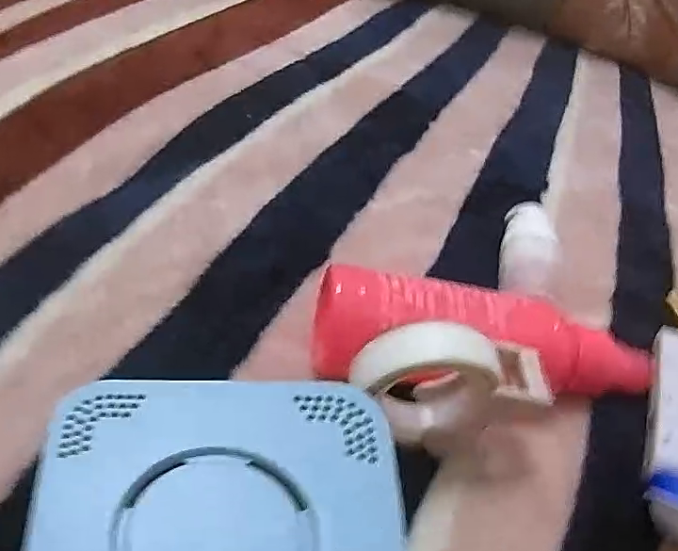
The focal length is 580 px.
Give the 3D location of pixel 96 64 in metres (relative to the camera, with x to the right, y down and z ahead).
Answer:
(-0.146, -0.143, 0.334)

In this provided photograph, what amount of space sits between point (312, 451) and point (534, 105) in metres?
0.317

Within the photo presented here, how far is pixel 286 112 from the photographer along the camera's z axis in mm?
294

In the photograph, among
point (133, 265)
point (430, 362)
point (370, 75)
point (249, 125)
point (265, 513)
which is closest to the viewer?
point (265, 513)

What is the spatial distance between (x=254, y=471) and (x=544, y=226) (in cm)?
15.4

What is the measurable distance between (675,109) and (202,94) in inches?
15.65

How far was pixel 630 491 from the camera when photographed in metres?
0.152

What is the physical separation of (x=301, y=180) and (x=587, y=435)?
15.0 cm

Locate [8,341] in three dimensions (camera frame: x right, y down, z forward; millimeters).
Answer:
(-104, 17, 162)

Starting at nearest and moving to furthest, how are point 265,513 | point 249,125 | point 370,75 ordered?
point 265,513
point 249,125
point 370,75

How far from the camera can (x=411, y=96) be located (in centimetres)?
33.3

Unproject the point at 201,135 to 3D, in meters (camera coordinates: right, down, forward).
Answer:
(-0.062, -0.069, 0.268)

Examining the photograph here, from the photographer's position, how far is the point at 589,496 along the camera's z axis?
14.9cm

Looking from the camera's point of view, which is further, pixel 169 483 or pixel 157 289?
pixel 157 289

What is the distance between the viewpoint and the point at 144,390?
12.4 centimetres

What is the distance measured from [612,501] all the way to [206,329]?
135 millimetres

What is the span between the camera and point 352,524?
0.352ft

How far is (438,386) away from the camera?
0.150m

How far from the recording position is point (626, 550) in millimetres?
137

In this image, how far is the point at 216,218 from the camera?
8.60 inches

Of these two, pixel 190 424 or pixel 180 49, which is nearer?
pixel 190 424

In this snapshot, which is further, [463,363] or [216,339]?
[216,339]
